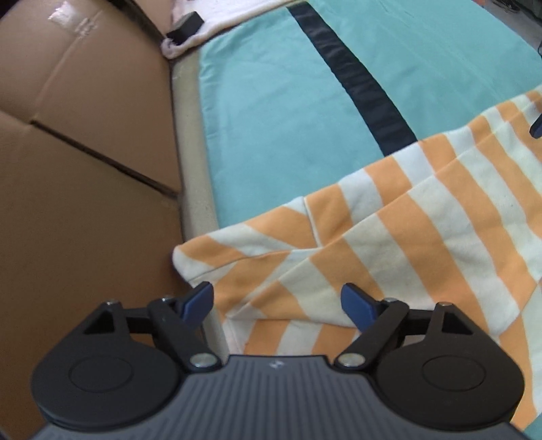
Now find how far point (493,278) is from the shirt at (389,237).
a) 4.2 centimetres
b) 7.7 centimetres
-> b
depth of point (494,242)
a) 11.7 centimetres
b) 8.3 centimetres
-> a
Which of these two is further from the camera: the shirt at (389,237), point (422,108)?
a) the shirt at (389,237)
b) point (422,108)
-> b
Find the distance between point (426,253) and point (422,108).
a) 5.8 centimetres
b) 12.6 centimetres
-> b
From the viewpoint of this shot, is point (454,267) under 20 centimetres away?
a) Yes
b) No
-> a
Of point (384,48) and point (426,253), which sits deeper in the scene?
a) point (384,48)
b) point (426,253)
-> a
